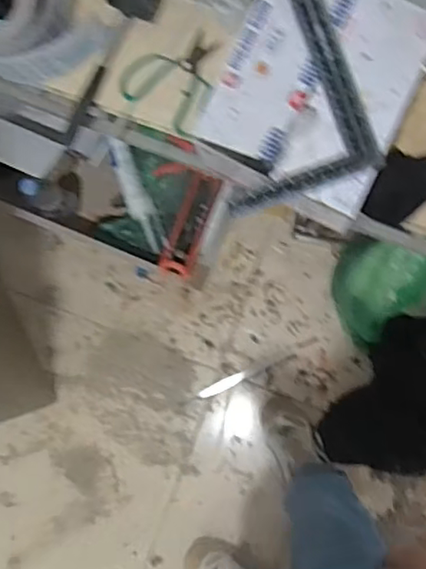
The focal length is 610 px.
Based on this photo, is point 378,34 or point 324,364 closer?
point 378,34

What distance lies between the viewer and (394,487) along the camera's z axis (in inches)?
52.26

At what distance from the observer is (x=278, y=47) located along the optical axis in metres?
0.736

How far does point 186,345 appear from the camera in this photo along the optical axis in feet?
4.666

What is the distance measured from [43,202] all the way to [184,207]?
0.961ft

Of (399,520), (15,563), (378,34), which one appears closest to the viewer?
(378,34)

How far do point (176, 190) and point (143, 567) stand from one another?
2.786 feet

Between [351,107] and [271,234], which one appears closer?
[351,107]

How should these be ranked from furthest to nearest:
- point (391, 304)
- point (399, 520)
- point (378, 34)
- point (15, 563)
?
point (15, 563)
point (399, 520)
point (391, 304)
point (378, 34)

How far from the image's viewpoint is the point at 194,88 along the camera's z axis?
92.0 centimetres

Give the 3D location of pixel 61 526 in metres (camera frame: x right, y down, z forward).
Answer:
(-0.348, 0.556, 1.451)

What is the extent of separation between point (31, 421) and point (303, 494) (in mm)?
738

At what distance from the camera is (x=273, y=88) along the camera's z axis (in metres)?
0.731

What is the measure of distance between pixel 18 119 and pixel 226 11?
73.4 centimetres

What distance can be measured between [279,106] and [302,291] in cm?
72.9

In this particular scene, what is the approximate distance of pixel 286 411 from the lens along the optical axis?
4.495ft

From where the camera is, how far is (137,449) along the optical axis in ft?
4.710

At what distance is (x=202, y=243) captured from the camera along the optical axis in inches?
49.90

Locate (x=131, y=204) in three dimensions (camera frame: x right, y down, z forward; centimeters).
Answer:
(-18.3, -18.1, 139.5)

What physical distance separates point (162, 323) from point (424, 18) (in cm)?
90.6

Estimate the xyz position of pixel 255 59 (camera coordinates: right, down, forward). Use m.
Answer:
(0.052, -0.278, 0.742)

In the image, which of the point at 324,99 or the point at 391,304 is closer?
the point at 324,99

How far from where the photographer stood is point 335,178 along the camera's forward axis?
0.723 metres
